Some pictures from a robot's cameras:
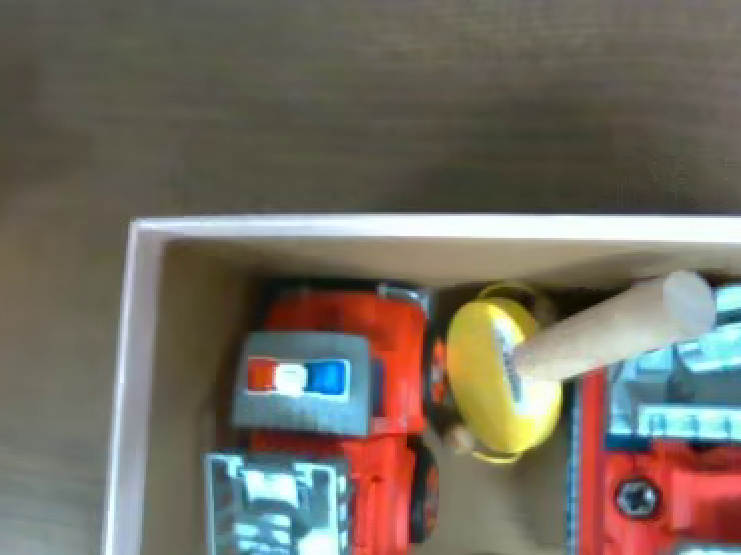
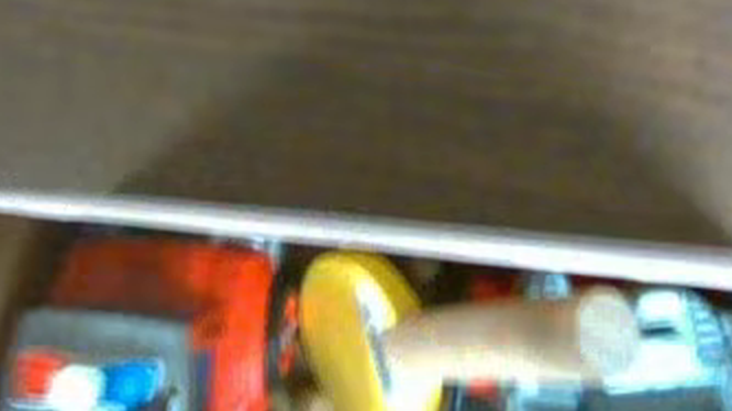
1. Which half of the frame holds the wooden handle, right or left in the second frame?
right
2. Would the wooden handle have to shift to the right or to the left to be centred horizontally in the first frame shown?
left
